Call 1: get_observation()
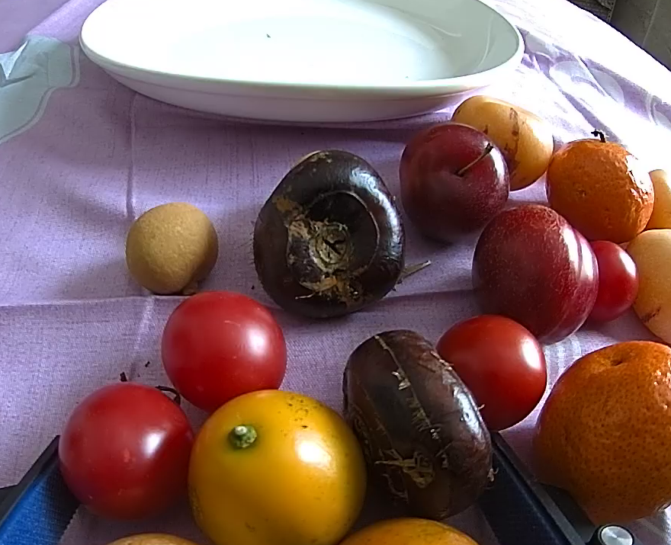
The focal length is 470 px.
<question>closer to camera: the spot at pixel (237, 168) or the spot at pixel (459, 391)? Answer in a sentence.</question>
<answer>Of the two, the spot at pixel (237, 168) and the spot at pixel (459, 391), the one nearest the camera is the spot at pixel (459, 391).</answer>
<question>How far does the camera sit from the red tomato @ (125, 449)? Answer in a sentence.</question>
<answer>The distance between the lens and the red tomato @ (125, 449) is 0.083 m.</answer>
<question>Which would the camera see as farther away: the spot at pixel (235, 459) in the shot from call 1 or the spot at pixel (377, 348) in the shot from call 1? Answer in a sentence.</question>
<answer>Comparing the spot at pixel (235, 459) in the shot from call 1 with the spot at pixel (377, 348) in the shot from call 1, the object at greater depth is the spot at pixel (377, 348) in the shot from call 1.</answer>
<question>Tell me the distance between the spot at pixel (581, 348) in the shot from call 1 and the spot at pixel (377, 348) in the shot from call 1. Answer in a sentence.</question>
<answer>The direct distance between the spot at pixel (581, 348) in the shot from call 1 and the spot at pixel (377, 348) in the shot from call 1 works out to 0.087 m.</answer>
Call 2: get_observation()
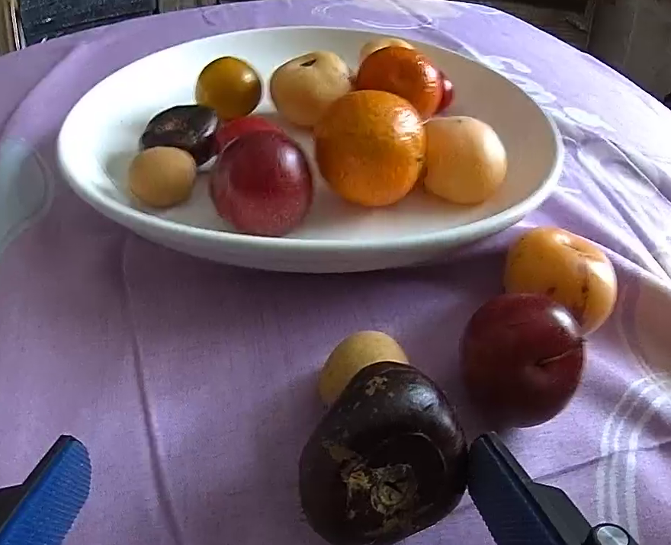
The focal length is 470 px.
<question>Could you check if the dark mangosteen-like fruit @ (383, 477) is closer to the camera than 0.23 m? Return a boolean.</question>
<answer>true</answer>
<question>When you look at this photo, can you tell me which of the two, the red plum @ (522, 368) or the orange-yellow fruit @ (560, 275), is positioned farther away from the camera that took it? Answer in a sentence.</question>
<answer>Depth comparison of the red plum @ (522, 368) and the orange-yellow fruit @ (560, 275): the farther is the orange-yellow fruit.</answer>
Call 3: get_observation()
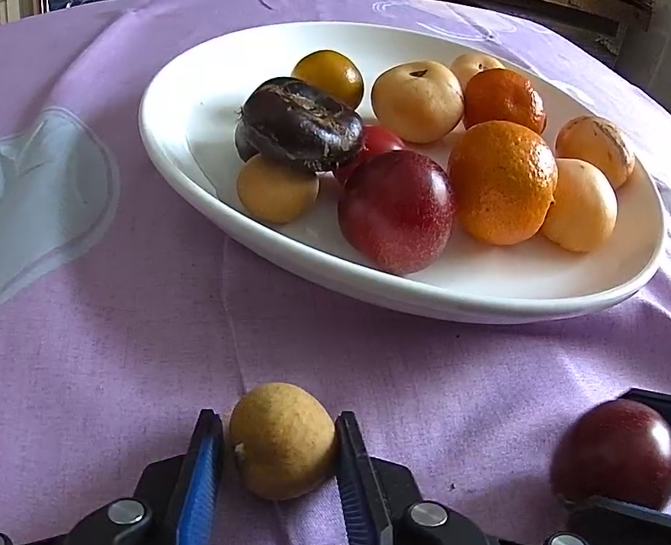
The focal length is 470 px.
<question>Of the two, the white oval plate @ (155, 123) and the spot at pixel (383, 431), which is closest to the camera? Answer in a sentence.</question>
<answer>Of the spot at pixel (383, 431) and the white oval plate @ (155, 123), the one nearer the lens is the spot at pixel (383, 431).</answer>
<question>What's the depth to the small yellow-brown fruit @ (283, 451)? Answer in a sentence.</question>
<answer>From the viewpoint of this photo, the small yellow-brown fruit @ (283, 451) is 0.102 m away.</answer>
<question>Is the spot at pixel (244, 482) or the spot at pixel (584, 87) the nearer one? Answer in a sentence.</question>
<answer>Between the spot at pixel (584, 87) and the spot at pixel (244, 482), the nearer to the camera turns out to be the spot at pixel (244, 482).</answer>
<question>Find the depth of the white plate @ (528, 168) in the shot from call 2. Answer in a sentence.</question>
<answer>The white plate @ (528, 168) in the shot from call 2 has a depth from the camera of 0.208 m.</answer>
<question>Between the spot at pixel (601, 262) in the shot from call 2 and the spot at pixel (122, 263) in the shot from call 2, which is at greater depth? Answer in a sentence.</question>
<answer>When the spot at pixel (601, 262) in the shot from call 2 and the spot at pixel (122, 263) in the shot from call 2 are compared by camera distance, the farther is the spot at pixel (122, 263) in the shot from call 2.</answer>
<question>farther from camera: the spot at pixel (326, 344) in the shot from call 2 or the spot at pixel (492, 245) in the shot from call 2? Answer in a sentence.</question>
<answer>Looking at the spot at pixel (326, 344) in the shot from call 2 and the spot at pixel (492, 245) in the shot from call 2, the one further back is the spot at pixel (492, 245) in the shot from call 2.</answer>
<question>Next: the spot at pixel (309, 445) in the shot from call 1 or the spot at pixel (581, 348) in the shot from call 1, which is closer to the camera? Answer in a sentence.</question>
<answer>Out of the spot at pixel (309, 445) in the shot from call 1 and the spot at pixel (581, 348) in the shot from call 1, closest to the camera is the spot at pixel (309, 445) in the shot from call 1.</answer>
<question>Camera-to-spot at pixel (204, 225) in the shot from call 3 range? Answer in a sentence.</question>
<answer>The spot at pixel (204, 225) in the shot from call 3 appears at a camera distance of 0.184 m.</answer>
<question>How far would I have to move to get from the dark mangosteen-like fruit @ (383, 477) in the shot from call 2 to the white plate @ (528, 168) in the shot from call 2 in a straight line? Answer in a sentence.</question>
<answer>The direct distance between the dark mangosteen-like fruit @ (383, 477) in the shot from call 2 and the white plate @ (528, 168) in the shot from call 2 works out to 0.166 m.</answer>
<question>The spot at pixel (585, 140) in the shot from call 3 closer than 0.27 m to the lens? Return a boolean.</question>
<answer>true</answer>
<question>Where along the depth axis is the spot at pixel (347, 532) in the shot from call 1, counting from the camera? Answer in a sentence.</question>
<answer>In camera coordinates, the spot at pixel (347, 532) in the shot from call 1 has a depth of 0.083 m.</answer>
